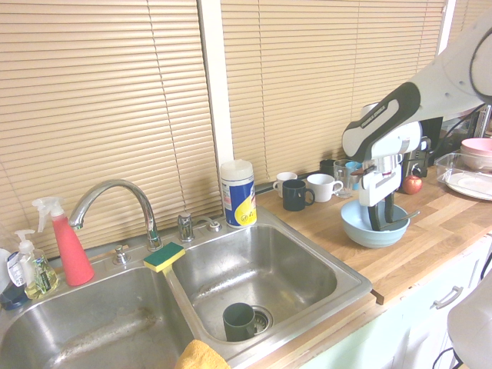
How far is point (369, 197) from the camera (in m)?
0.780
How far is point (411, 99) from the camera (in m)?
0.533
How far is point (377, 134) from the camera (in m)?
0.628
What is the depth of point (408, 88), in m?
0.537
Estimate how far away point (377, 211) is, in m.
0.823
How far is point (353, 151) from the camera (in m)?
0.707
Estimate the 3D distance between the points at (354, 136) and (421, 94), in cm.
18.1
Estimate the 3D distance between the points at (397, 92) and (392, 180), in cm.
36.8
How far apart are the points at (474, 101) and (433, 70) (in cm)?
8.0
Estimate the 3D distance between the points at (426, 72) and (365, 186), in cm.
32.6
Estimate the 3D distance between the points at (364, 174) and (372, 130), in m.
0.175
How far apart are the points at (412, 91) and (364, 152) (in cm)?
18.0
